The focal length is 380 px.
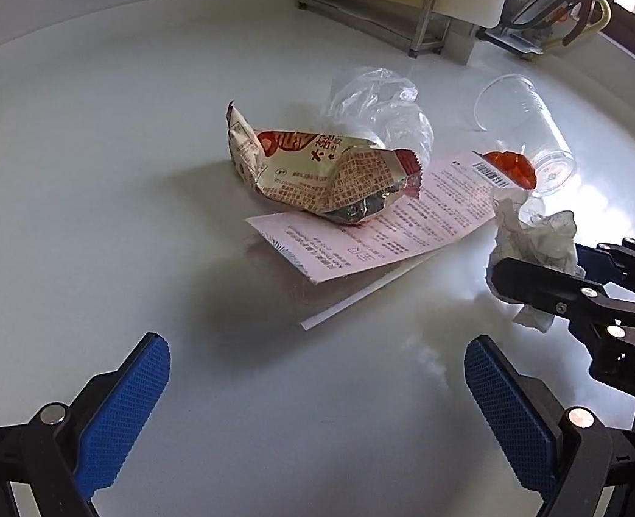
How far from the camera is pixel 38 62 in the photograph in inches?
10.60

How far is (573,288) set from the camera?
13.0 centimetres

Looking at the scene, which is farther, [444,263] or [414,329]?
[444,263]

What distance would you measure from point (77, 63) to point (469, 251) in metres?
0.397

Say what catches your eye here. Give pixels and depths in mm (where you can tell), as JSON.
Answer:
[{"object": "orange peel", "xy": [509, 166], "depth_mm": 237}, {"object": "crumpled white paper", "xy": [537, 234], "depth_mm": 143}, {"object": "clear plastic cup", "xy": [531, 130]}, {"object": "crumpled snack wrapper", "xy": [323, 179], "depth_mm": 179}, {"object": "clear plastic bag", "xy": [378, 106]}, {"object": "white counter", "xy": [43, 190], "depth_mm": 180}]

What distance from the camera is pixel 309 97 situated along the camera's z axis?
0.294 meters

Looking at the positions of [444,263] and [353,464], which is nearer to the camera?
[353,464]

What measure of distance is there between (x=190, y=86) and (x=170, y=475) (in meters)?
0.283

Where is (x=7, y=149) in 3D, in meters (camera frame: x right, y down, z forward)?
(-0.229, -0.075, 0.195)

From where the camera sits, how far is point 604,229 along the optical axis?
0.264m

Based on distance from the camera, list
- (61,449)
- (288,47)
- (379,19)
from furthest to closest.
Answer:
(379,19)
(288,47)
(61,449)

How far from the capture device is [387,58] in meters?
0.394

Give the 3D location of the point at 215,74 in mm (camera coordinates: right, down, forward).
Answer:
(-93, -164, 297)

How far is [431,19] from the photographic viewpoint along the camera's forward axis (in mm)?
384

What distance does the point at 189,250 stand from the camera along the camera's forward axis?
0.176 meters

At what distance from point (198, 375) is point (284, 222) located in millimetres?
74

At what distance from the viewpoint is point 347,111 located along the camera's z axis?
0.216 metres

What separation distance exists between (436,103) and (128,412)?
364 millimetres
